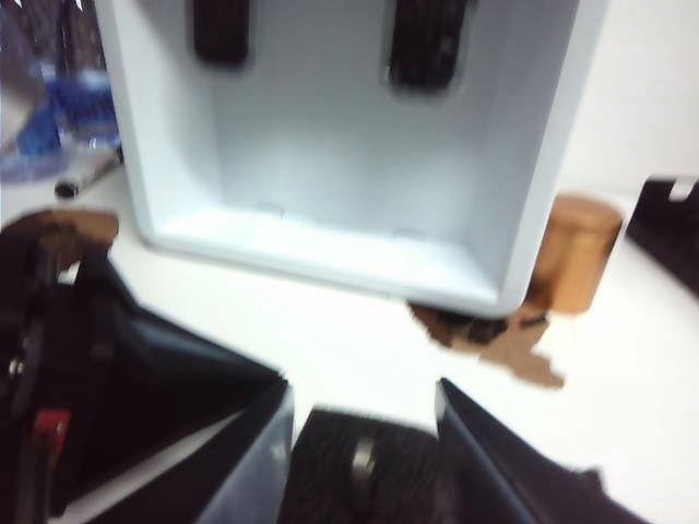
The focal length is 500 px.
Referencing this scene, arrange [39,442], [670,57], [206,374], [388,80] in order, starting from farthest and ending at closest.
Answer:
[670,57], [388,80], [206,374], [39,442]

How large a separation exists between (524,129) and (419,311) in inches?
4.65

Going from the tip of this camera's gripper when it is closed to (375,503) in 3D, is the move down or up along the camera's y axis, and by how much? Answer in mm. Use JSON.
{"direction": "down", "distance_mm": 39}

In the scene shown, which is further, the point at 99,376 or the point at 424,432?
the point at 424,432

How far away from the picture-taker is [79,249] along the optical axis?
1.130 ft

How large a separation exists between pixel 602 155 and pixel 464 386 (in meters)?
0.321

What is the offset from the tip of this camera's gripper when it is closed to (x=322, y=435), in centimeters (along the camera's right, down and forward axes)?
(-0.3, 2.5, 8.1)

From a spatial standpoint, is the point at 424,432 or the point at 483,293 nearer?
the point at 424,432

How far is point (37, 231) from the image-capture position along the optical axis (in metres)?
0.360

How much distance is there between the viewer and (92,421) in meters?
0.137

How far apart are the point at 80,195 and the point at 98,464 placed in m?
0.325

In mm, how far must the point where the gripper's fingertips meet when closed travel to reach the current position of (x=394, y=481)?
78

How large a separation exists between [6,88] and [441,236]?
0.365 meters

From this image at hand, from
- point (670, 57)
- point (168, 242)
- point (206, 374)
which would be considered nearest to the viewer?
point (206, 374)

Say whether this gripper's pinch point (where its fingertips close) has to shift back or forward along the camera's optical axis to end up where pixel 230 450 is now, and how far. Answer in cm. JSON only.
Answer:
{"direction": "back", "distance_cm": 1.8}

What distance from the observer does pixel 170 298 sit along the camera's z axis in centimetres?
29.8

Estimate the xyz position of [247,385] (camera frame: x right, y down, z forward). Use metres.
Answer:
(-0.039, 0.045, 0.181)

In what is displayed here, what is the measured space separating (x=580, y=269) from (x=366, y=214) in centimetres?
13.8

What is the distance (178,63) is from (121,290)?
0.593 ft

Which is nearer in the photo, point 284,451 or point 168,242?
point 284,451

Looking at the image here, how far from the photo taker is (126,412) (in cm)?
15.1

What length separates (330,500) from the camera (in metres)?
0.156

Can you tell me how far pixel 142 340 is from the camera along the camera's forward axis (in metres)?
0.155

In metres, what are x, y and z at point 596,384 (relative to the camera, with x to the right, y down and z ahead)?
(0.124, 0.064, 0.257)

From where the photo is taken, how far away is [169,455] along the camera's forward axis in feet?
0.642

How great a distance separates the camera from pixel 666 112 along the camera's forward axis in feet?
1.424

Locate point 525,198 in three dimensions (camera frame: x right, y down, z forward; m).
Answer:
(0.086, -0.032, 0.251)
